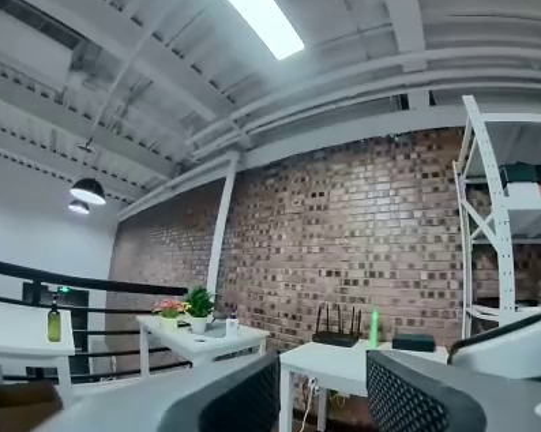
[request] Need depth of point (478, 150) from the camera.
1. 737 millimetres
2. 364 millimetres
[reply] 1
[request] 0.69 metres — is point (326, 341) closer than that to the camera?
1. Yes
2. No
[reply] 2
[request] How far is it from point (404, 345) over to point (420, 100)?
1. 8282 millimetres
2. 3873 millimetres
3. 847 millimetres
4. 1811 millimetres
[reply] 4
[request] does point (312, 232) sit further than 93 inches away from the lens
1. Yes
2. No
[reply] 2
